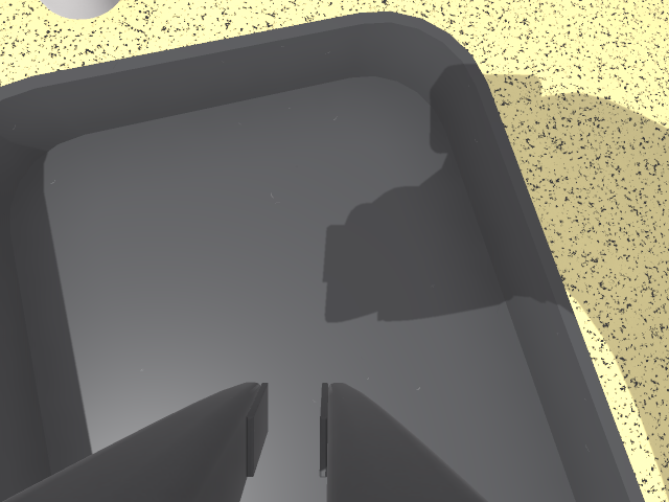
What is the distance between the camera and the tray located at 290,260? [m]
0.217 m
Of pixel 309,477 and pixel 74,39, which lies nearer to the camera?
Pixel 309,477
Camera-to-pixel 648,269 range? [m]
0.236 m
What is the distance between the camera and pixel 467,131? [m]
0.214 m
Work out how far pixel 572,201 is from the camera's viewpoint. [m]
0.240 m
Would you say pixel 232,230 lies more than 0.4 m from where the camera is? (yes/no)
No
